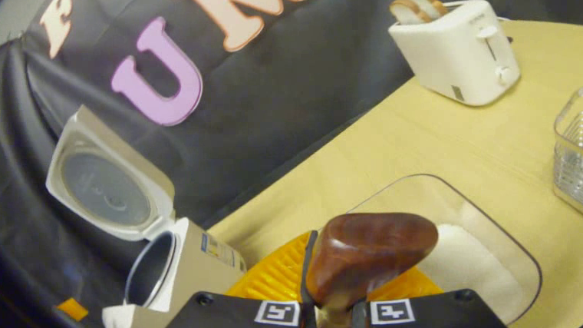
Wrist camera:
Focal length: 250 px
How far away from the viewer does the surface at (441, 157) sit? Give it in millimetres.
Approx. 314 millimetres
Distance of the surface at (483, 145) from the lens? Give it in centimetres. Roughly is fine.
Approx. 26 centimetres
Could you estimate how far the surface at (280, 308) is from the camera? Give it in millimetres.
Approx. 70 millimetres
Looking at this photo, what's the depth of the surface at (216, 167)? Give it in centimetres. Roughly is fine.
Approx. 75 centimetres
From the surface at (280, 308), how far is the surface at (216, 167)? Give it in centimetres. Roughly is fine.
Approx. 72 centimetres
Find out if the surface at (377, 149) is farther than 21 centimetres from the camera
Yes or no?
Yes
